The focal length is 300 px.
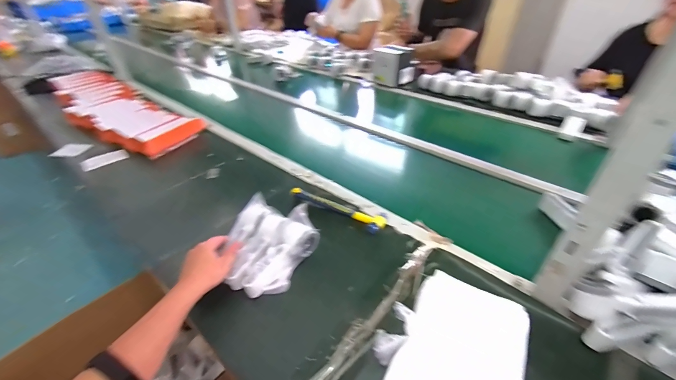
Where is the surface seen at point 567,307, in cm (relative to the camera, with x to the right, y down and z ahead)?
(37.2, 19.1, 48.7)

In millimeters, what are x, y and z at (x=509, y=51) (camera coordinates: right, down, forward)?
(1268, -1028, 2217)

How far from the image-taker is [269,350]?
639 mm

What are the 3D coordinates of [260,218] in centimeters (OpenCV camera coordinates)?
(-16.2, 6.0, 63.0)

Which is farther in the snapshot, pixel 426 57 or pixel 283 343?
pixel 426 57

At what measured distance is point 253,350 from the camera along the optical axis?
0.631 meters

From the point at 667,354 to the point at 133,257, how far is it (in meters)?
1.717

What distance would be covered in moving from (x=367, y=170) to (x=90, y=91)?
4.689 ft

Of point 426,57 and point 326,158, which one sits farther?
point 326,158

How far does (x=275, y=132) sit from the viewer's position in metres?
2.152

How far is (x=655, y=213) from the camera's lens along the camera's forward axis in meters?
0.602

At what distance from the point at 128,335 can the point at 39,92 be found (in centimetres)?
182.2

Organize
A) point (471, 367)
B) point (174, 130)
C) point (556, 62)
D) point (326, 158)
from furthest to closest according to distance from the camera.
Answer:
point (556, 62)
point (326, 158)
point (174, 130)
point (471, 367)

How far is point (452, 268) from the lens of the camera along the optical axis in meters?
0.557

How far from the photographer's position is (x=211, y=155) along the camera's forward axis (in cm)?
97.1

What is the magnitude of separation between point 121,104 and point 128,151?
29.8 centimetres

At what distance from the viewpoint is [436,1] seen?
1.595m

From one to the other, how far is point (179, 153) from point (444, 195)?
1148 millimetres

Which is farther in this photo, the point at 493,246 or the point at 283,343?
the point at 493,246

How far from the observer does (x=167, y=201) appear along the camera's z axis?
1.193 metres

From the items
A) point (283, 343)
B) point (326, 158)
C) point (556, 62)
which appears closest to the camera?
point (283, 343)

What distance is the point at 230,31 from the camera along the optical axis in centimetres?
215.8

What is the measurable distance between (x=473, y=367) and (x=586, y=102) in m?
1.029
